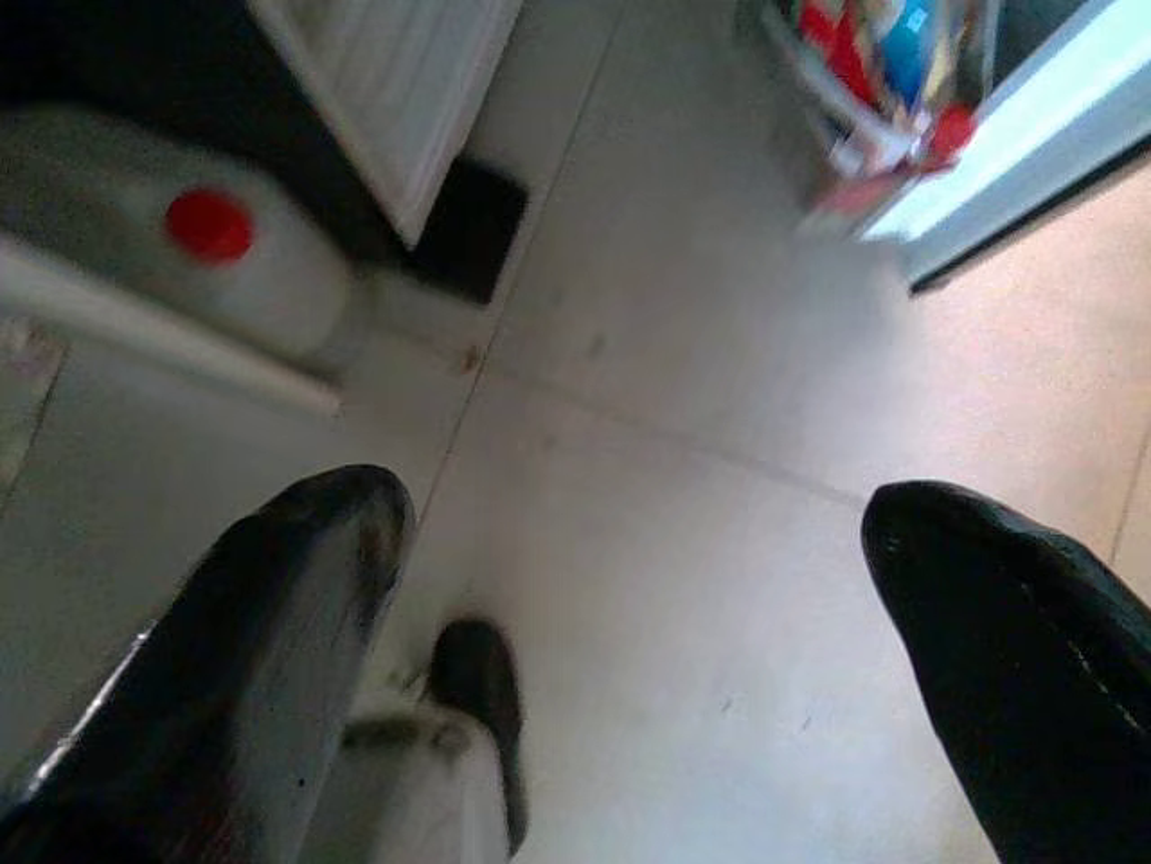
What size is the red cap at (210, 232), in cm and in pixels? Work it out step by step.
True size ≈ 4.8 cm
Edge pixels: (210, 188), (210, 265)
Size in pixels = 265 - 188 = 77 px
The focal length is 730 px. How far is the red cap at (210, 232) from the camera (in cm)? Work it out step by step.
Distance from the camera = focal length × true size / size in pixels = 730 × 4.8 / 77 = 45.5 cm
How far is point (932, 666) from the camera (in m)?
0.087
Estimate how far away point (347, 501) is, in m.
0.086
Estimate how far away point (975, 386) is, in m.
0.647
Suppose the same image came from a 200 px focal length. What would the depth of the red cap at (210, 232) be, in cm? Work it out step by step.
Distance from the camera = focal length × true size / size in pixels = 200 × 4.8 / 77 = 12.5 cm
